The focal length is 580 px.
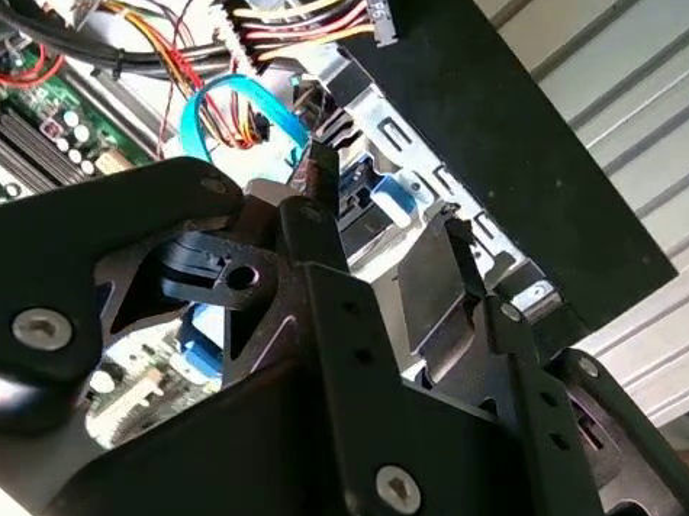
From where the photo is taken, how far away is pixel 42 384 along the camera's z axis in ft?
0.203

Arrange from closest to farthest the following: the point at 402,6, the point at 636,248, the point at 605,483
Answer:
the point at 605,483, the point at 402,6, the point at 636,248

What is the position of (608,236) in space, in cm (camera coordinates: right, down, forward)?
(8.8, -0.7, 19.2)

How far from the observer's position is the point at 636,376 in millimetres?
433

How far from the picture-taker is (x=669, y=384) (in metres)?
0.435

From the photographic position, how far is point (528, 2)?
31.5 centimetres

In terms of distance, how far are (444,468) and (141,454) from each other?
0.131 feet

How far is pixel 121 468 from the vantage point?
0.191 feet

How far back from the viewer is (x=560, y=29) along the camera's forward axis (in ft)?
1.055

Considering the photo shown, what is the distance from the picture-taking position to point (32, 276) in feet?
0.235

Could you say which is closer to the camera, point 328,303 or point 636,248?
point 328,303

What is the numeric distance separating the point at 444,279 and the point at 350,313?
55 mm

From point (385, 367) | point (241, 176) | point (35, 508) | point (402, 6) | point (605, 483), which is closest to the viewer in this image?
point (35, 508)

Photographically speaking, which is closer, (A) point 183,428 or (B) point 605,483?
(A) point 183,428

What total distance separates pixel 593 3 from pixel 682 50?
0.060 meters

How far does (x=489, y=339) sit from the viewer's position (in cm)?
11.2

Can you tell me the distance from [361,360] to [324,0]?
0.360ft

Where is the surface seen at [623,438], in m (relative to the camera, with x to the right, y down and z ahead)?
(0.052, 0.034, 0.107)

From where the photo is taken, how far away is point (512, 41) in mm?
326

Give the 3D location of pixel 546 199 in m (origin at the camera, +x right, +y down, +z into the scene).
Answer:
(0.065, -0.019, 0.186)

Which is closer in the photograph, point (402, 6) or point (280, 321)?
point (280, 321)

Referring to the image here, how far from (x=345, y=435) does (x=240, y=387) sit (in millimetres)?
16

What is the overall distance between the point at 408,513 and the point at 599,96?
1.099 ft
